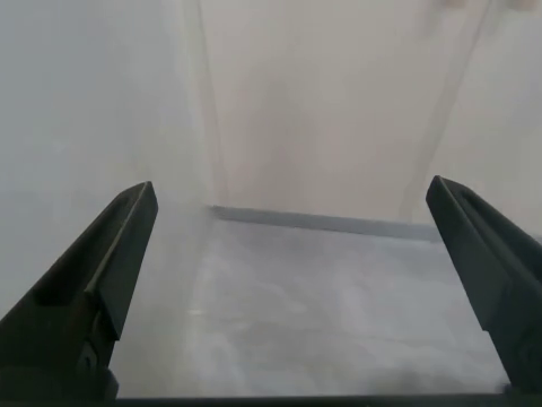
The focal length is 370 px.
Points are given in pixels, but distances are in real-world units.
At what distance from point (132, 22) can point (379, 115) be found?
40.0 centimetres

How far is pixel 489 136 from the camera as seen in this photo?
635mm

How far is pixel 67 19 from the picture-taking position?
0.339 metres

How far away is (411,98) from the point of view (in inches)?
23.53

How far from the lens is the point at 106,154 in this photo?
1.390ft

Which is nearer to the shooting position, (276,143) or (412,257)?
(276,143)

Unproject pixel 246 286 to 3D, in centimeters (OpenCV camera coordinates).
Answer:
(-5.4, 18.2, 81.1)

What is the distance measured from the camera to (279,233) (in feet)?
2.990

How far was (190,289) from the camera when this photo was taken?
765 mm

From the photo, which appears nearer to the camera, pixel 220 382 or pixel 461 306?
pixel 220 382

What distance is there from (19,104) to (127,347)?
14.12 inches

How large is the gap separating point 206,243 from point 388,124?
46.2cm

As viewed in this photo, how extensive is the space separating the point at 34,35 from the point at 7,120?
3.06 inches

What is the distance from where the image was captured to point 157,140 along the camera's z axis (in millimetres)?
545

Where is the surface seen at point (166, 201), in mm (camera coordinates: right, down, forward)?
(-171, -3, 602)

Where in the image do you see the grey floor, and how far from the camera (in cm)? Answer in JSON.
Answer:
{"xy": [300, 295], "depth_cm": 80.2}

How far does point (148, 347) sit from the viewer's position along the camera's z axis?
0.588 meters

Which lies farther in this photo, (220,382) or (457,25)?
(220,382)
